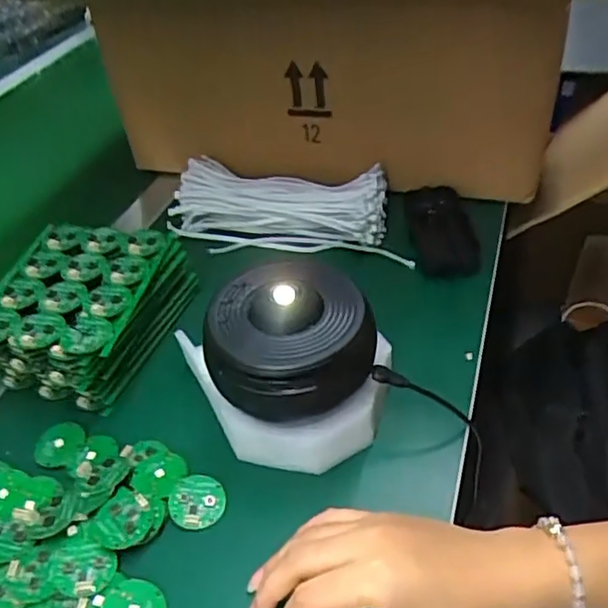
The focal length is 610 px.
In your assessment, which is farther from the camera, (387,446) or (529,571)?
(387,446)

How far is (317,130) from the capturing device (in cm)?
58.8

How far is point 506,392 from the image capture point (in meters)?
0.77

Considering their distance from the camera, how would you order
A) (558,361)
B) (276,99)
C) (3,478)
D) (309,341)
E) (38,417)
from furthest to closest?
(558,361), (276,99), (38,417), (3,478), (309,341)

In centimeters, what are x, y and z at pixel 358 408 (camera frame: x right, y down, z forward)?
(3.4, 6.6, 38.8)

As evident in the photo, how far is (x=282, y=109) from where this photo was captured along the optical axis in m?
0.58

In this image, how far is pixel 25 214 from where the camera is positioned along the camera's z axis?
3.008 feet

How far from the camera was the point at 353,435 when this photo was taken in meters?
0.39

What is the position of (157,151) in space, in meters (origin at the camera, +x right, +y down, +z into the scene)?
(-0.160, -0.167, 0.672)

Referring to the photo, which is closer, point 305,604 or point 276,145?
point 305,604

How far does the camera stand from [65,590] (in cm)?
34.6

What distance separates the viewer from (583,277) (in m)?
0.97

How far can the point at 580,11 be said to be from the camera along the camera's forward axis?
0.56 metres

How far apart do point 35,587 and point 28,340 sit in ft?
0.51

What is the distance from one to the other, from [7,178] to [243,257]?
49.1 centimetres

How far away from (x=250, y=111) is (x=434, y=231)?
207 mm

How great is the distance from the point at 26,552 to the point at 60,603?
0.130 feet

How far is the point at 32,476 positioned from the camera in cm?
41.2

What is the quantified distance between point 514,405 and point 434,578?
49.9 centimetres

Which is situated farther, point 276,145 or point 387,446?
point 276,145

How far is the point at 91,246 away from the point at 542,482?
572 mm

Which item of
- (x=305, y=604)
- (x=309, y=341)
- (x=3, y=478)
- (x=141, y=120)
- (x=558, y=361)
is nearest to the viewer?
(x=305, y=604)

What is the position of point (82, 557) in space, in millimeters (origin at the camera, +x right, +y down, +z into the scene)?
(-129, 148, 358)
